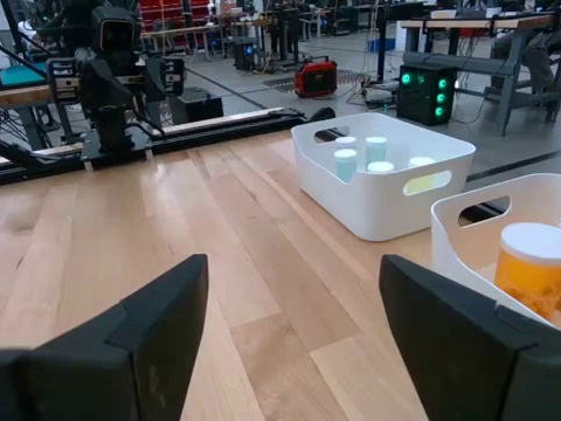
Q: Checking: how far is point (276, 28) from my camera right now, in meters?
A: Approximately 4.289 meters.
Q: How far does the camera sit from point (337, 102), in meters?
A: That's 3.397 meters.
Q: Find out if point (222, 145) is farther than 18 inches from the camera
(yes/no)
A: Yes.
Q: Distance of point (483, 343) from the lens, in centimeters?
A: About 6.5 centimeters from the camera.
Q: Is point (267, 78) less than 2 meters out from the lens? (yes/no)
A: No.
